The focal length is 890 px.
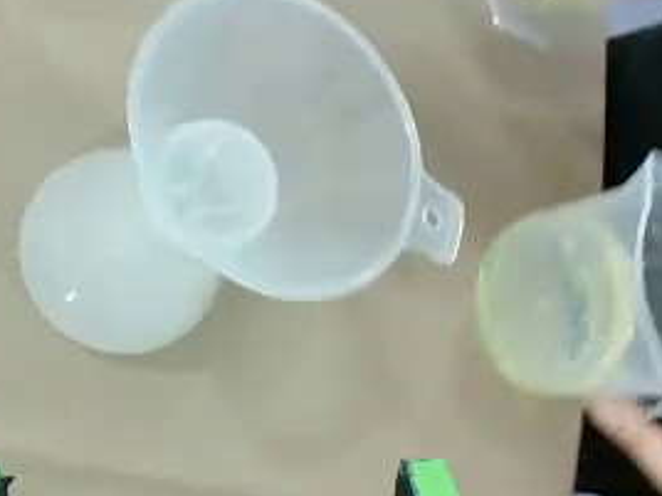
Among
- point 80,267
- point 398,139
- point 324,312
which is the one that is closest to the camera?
point 398,139

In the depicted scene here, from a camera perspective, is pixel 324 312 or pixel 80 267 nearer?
pixel 80 267

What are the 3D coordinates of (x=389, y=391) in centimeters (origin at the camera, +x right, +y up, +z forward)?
(3.4, -8.0, 50.2)

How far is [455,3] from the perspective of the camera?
56.4 centimetres

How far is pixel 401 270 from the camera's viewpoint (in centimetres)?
51.6

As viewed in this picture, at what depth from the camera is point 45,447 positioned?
0.419m

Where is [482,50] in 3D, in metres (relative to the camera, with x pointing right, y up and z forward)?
(0.101, 0.127, 0.568)

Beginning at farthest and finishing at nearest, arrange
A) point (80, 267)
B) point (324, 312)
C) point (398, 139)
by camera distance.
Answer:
point (324, 312) → point (80, 267) → point (398, 139)

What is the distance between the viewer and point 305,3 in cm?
27.2

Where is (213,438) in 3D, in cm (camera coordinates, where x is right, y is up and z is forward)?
(-6.0, -9.9, 45.5)

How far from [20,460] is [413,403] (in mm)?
222

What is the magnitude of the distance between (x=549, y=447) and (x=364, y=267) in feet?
1.091

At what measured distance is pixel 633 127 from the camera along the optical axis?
1.980 feet

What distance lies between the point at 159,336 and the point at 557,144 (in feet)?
0.990

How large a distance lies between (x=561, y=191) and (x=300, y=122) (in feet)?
1.058

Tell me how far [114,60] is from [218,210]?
0.202 m

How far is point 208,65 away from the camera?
28.1 cm

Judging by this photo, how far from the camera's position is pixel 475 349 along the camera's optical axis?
1.742 feet

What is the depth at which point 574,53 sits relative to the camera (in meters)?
0.604

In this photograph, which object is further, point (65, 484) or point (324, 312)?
point (324, 312)

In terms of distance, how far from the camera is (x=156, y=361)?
45.0cm

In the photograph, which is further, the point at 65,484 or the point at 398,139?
the point at 65,484

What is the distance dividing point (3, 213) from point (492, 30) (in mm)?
333
